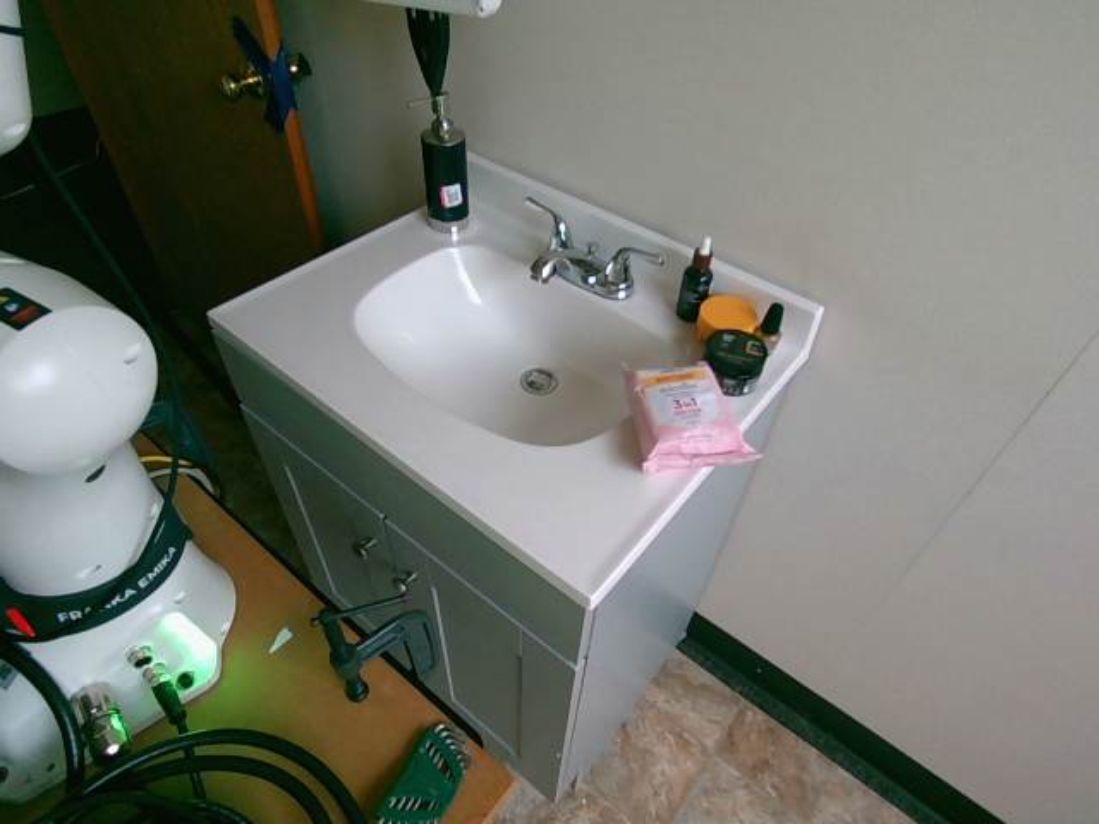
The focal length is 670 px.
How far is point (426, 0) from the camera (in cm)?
79.6
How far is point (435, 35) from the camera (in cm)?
82.3
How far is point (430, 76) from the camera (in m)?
0.860
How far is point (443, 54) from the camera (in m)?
0.851
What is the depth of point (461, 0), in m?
0.773
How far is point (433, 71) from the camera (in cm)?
85.3
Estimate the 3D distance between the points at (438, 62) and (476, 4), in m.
0.106
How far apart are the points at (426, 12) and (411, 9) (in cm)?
2.4
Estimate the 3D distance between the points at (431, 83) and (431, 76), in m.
0.008
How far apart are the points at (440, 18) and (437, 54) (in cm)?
4.1
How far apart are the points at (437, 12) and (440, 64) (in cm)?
6.2
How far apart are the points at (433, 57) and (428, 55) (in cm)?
0.8
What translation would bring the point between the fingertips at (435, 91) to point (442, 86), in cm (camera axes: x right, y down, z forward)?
1.0, -0.5, -0.3
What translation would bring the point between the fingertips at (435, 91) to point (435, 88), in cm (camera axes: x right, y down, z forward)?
0.2, 0.2, -1.3
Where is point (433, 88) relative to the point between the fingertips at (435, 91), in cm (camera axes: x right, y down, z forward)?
0.0, 0.3, -1.5
